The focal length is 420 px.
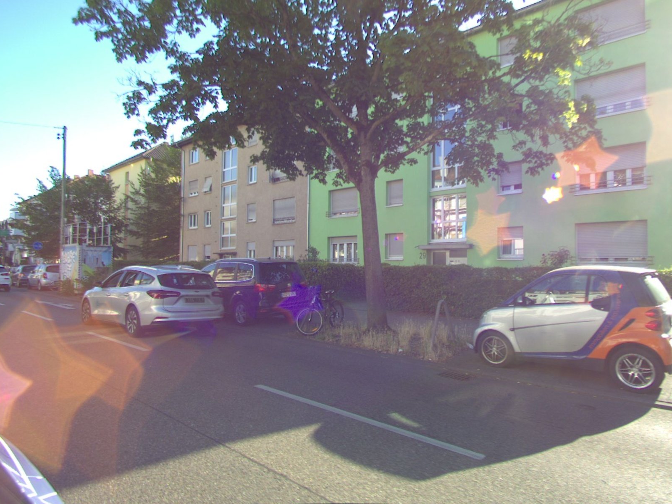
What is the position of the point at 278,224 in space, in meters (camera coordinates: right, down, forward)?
(-3.90, -1.85, 28.55)

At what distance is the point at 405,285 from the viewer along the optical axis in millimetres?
12648

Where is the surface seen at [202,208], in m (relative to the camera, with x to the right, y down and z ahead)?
(-11.11, -3.51, 35.16)

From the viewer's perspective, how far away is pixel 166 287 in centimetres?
809

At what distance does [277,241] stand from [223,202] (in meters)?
7.95

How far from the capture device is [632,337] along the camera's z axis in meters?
5.17

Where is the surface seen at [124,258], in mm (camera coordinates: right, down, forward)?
(-22109, 625, 44458)

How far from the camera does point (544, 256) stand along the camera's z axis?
16606 mm

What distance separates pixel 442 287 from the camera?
11820mm

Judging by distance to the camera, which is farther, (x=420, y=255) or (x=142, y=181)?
(x=142, y=181)

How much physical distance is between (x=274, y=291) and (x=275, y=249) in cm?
1828

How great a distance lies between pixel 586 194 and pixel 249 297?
13.3 m

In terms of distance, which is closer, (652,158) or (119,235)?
(652,158)

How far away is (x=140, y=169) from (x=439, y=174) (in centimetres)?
3469

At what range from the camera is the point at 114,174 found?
1865 inches

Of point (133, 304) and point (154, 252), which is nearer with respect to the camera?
point (133, 304)

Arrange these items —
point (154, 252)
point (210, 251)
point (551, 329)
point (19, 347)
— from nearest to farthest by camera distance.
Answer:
1. point (551, 329)
2. point (19, 347)
3. point (210, 251)
4. point (154, 252)

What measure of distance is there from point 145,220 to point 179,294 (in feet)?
113

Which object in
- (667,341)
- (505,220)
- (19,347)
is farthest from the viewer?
(505,220)

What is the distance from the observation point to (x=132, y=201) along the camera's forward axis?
38.7 m

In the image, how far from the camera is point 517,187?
1766 cm

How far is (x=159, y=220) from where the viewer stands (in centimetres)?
3825

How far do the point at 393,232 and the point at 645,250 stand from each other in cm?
1068
